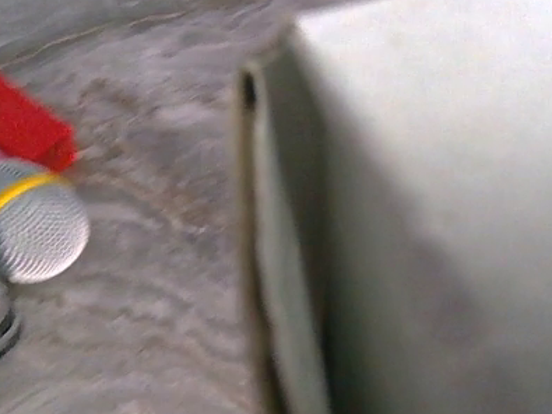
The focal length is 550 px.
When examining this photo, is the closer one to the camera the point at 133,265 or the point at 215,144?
the point at 133,265

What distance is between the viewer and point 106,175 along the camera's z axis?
32.1cm

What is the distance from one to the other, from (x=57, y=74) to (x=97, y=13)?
0.177 ft

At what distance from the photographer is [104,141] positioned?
330 millimetres

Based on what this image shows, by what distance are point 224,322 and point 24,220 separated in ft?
0.353

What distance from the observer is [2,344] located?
9.42 inches

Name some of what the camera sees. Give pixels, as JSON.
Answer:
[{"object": "paper box", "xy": [549, 284]}]

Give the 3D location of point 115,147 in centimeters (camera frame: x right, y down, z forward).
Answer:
(-9.0, -3.3, 33.0)

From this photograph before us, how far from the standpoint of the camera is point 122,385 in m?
0.271

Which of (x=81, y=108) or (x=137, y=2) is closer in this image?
(x=81, y=108)

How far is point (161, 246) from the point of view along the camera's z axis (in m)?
0.309

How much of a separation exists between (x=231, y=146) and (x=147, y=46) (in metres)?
0.085

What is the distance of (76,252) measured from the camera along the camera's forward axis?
0.899ft

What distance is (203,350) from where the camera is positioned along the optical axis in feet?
0.940

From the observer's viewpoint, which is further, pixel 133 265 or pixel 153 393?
pixel 133 265

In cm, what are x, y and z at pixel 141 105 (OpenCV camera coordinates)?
(-7.9, -6.0, 34.7)

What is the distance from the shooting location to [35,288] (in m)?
0.285

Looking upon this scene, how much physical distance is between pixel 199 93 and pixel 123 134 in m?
0.056
